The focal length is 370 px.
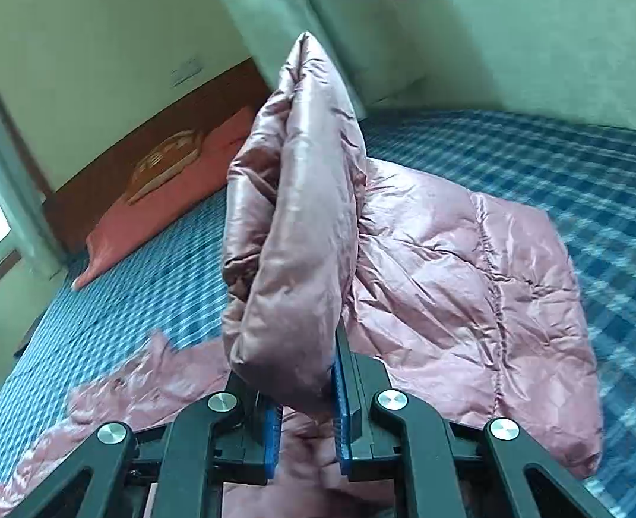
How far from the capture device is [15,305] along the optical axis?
63.54 inches

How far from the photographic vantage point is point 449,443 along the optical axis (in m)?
0.062

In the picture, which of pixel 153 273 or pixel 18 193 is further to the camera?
pixel 18 193

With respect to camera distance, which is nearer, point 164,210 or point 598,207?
point 598,207

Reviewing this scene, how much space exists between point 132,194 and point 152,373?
3.493 ft

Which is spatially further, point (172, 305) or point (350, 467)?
point (172, 305)

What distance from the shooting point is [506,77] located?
0.500m

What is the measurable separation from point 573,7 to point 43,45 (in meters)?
2.080

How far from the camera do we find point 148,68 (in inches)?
56.49

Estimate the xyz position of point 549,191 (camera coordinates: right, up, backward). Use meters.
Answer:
(0.254, 0.070, -0.336)

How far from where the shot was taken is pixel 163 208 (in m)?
1.204

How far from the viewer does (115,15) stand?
1271 millimetres

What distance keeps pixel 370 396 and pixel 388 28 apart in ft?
2.739

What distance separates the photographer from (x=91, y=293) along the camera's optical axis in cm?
101.2

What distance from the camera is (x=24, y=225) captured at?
4.363 ft

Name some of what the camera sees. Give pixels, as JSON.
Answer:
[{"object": "pink puffer jacket", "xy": [452, 269]}]

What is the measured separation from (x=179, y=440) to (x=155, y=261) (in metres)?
0.923

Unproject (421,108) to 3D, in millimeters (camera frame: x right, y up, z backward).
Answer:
(248, 353, -785)
